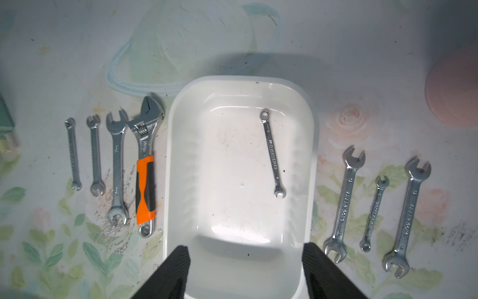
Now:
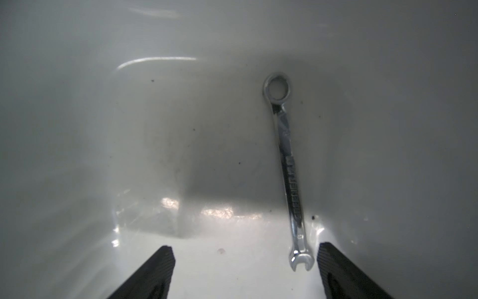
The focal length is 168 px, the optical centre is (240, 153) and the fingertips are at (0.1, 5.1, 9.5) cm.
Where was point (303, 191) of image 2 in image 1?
[278, 157]
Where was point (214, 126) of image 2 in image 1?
[242, 129]
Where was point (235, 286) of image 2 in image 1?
[248, 206]
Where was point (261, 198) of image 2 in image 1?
[260, 159]
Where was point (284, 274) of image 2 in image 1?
[272, 201]
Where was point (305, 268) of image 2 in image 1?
[282, 197]
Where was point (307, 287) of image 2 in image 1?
[284, 211]
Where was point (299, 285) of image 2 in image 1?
[280, 209]
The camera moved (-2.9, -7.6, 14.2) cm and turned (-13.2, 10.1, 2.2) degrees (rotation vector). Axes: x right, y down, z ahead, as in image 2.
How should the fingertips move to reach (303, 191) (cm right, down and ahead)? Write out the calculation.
In image 1: (278, 157)
Lens distortion: small
With the camera's turn undone = (278, 157) rotated by (13.2, -10.1, -2.2) degrees = (248, 117)
Disparity in y = 117 - 191 = -74 px
Pixels from centre = 117 - 153 = -36 px
Depth = (focal length · move down - pixels from centre · move ahead) / disparity = (168 · (-7.6) - (-36) · 14.2) / (-74) = (-1276.8 - (-511.2)) / (-74) = -765.6 / (-74) = 10.3 cm
Right of the camera ≈ 3.9 cm
Down from the camera ≈ 2.2 cm
Offset = (right, down, depth) - fingertips = (3.9, 2.2, 10.3) - (0.1, 5.1, 9.5) = (3.8, -2.9, 0.8) cm
Is that point where the fingertips would close? no
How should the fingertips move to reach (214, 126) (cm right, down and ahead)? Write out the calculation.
In image 1: (242, 129)
Lens distortion: small, but non-square pixels can throw off triangulation
Estimated depth ≈ 9.1 cm
Right of the camera ≈ -1.4 cm
Down from the camera ≈ -1.3 cm
Offset = (right, down, depth) - fingertips = (-1.4, -1.3, 9.1) - (0.1, 5.1, 9.5) = (-1.5, -6.4, -0.4) cm
Is that point where the fingertips would close? no
